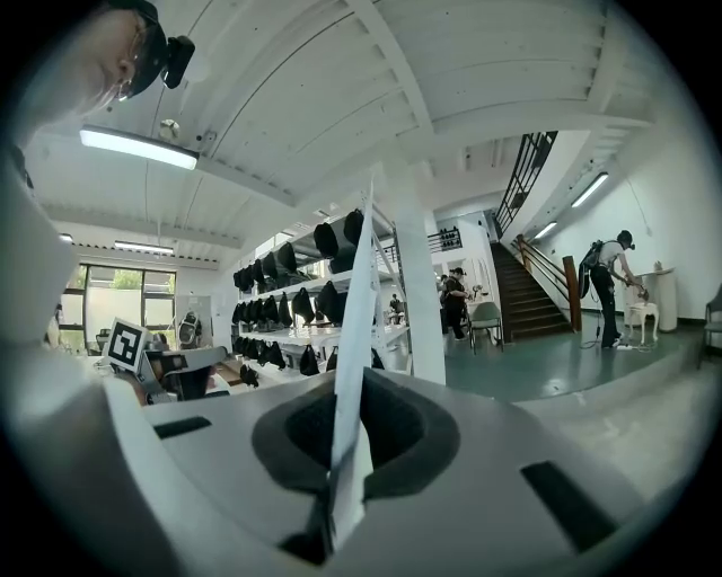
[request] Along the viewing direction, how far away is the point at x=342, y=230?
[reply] The depth is 1.26 m.
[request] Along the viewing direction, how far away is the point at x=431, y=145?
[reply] The depth is 1.29 m.
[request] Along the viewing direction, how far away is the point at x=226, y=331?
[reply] The depth is 3.86 m.
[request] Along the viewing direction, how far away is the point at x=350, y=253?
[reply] The depth is 1.26 m.
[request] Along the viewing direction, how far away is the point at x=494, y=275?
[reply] The depth is 2.39 m.
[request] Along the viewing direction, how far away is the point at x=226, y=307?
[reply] The depth is 3.99 m.
